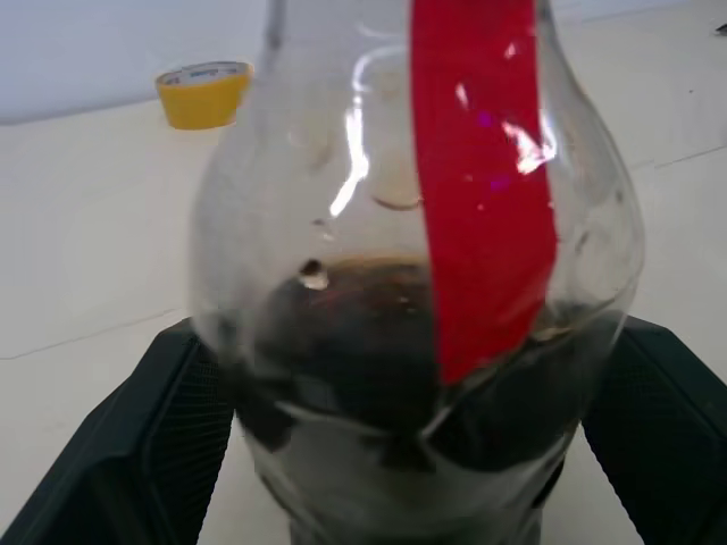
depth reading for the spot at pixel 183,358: 7.0 cm
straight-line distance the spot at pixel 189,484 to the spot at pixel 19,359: 17.9 cm
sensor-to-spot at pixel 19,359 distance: 19.3 cm
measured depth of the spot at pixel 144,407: 6.1 cm
